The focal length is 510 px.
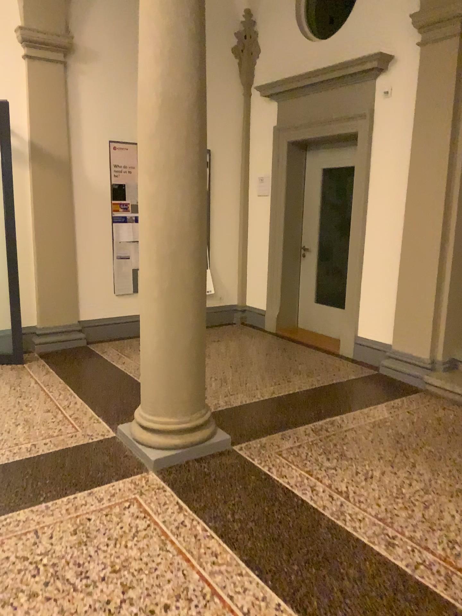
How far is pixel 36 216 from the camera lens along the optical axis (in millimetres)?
4852

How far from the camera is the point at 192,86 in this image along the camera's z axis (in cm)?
277

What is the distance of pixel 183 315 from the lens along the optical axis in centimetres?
293

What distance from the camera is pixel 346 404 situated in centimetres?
382

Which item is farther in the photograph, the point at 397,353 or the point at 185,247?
the point at 397,353

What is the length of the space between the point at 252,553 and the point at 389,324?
117 inches

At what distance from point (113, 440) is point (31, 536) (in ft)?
2.98

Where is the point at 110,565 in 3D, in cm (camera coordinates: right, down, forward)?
(-48, 107, 208)

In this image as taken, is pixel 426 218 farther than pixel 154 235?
Yes

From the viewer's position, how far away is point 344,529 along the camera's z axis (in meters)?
2.34

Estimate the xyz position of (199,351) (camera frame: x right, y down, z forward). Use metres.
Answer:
(-0.18, 0.31, 3.12)

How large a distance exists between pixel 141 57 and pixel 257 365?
9.26 feet

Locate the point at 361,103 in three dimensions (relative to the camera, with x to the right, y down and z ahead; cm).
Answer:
(122, -184, 476)

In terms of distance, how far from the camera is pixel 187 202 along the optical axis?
2.83 meters

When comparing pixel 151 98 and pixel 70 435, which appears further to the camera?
pixel 70 435

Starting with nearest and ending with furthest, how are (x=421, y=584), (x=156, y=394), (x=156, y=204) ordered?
1. (x=421, y=584)
2. (x=156, y=204)
3. (x=156, y=394)

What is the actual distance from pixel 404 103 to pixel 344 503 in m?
3.35

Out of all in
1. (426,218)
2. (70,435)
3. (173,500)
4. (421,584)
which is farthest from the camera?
(426,218)

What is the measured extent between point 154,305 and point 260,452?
1.08 meters

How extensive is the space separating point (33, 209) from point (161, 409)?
275 cm

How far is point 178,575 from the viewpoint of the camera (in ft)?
6.68

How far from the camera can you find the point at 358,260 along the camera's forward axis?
16.0 ft

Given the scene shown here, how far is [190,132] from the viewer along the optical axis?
2.78m
